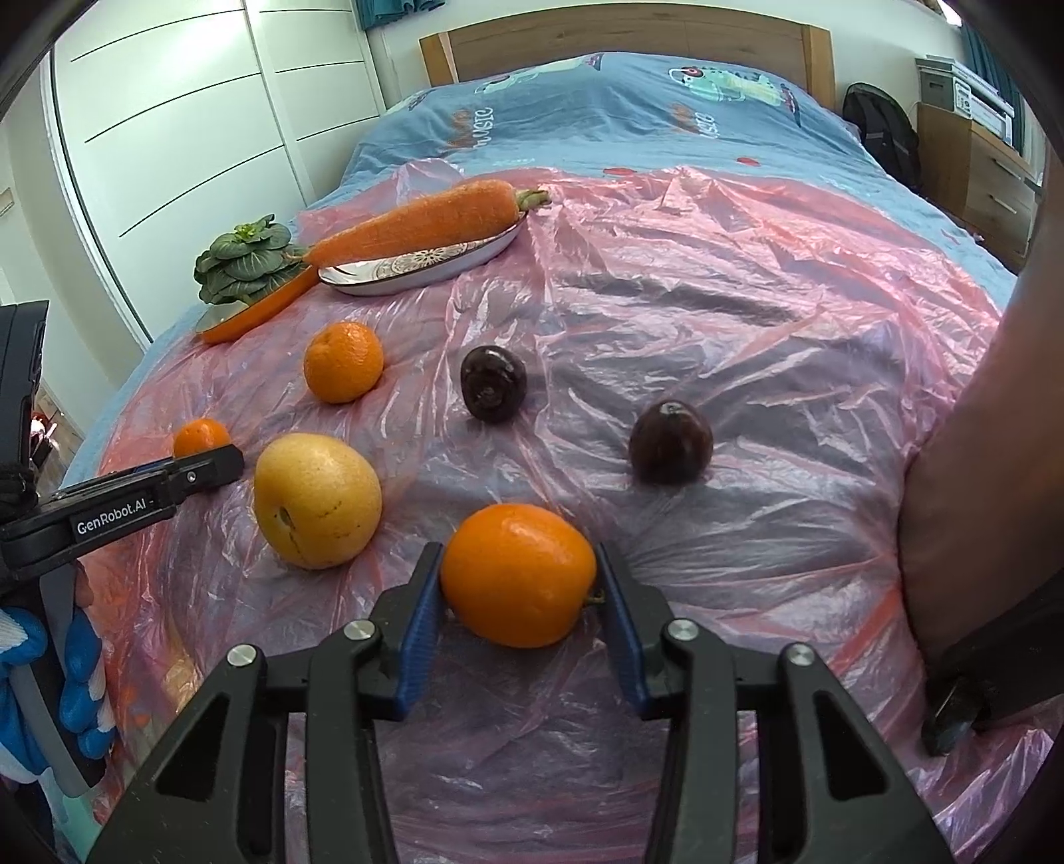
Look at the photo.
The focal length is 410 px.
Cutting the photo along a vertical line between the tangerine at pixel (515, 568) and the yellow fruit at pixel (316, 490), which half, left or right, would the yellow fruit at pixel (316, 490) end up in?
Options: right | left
left
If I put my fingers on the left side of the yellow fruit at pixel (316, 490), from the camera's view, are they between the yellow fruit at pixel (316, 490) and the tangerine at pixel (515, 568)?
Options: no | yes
no
